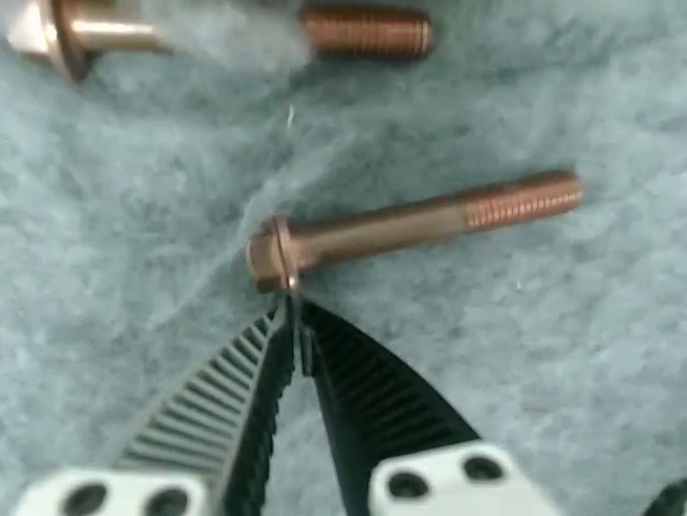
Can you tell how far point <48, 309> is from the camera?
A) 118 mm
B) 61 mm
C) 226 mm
A
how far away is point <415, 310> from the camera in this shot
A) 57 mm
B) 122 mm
B
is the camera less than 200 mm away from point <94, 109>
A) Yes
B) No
A
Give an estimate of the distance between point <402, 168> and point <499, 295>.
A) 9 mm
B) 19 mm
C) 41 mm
C
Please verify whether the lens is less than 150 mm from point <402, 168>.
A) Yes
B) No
A
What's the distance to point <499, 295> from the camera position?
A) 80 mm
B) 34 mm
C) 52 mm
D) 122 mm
D
